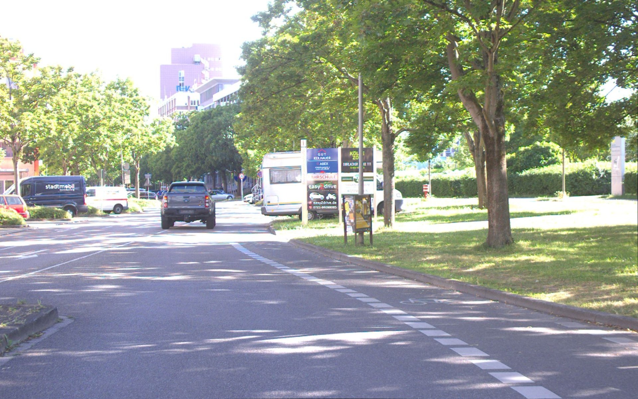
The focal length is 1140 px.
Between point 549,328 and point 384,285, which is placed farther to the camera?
point 384,285

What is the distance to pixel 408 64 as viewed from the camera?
82.9 ft

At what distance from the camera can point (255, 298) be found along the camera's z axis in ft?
51.6

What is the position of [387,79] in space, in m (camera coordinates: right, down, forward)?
(1.70, -2.76, 27.41)

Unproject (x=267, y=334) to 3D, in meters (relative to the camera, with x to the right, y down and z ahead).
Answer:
(-0.51, 1.43, 11.80)

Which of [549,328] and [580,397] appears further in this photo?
[549,328]

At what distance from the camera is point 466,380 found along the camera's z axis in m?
9.14

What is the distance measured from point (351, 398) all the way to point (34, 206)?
4742 cm

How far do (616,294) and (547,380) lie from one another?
21.4ft

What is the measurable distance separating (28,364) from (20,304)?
509 centimetres

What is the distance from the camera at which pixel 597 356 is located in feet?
34.5

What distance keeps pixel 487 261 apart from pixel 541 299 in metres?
6.80

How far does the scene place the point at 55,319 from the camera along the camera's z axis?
12.2 meters

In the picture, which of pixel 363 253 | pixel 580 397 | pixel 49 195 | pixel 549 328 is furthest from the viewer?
pixel 49 195

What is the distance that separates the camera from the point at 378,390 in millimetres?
8516

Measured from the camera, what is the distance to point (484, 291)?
16.3 metres

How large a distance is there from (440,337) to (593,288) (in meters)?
5.21

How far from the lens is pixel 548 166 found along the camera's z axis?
71379mm

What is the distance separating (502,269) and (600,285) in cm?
355

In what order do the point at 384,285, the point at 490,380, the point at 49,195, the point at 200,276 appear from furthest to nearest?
the point at 49,195 → the point at 200,276 → the point at 384,285 → the point at 490,380

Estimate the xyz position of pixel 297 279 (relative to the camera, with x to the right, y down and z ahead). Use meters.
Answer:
(-0.32, 1.42, 19.39)

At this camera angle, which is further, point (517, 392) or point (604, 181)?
point (604, 181)

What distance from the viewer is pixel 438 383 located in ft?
29.5
